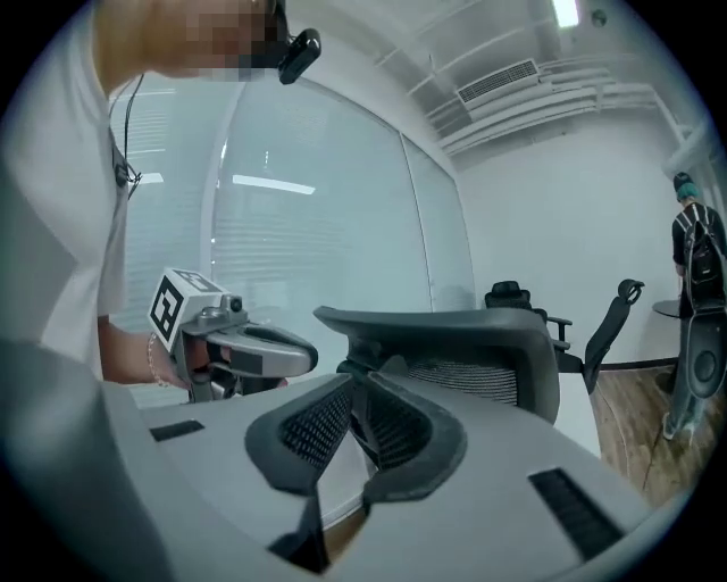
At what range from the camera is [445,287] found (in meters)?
1.23

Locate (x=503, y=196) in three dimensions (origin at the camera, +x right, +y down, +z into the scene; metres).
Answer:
(1.595, -1.051, 1.502)

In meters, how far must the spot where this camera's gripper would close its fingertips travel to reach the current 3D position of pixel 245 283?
0.47

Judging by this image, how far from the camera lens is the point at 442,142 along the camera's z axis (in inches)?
62.00

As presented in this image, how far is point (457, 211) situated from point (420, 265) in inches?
44.67

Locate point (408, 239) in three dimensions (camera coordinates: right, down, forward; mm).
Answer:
(256, -283, 960)

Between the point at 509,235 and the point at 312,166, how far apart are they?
2.04 meters

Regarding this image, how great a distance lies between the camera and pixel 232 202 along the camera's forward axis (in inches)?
16.32

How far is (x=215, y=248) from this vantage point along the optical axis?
385 millimetres

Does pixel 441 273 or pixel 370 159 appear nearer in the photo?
pixel 370 159

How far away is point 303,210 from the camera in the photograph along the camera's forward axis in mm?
569

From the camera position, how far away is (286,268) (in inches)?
20.39

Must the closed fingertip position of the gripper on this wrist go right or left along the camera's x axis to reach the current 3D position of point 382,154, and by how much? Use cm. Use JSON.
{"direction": "right", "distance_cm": 11.9}

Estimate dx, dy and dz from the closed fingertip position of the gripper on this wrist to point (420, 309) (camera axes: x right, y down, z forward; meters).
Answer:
(0.341, 0.076, 0.875)

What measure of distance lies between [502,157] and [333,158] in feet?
7.13

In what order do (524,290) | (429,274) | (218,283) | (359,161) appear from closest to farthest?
(218,283)
(359,161)
(429,274)
(524,290)

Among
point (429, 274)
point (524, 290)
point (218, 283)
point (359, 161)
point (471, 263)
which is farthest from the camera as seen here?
point (471, 263)

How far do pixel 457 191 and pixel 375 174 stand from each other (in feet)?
5.01

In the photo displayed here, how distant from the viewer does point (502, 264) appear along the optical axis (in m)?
1.60

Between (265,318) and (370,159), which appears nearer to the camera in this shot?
(265,318)

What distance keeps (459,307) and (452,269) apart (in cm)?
33.5

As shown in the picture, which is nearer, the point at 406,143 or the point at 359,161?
the point at 359,161

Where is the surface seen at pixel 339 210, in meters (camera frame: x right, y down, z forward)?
(-0.104, -0.317, 0.667)

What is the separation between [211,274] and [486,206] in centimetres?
242.1

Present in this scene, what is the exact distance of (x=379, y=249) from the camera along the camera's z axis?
0.80 meters

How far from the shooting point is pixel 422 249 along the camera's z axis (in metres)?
1.05
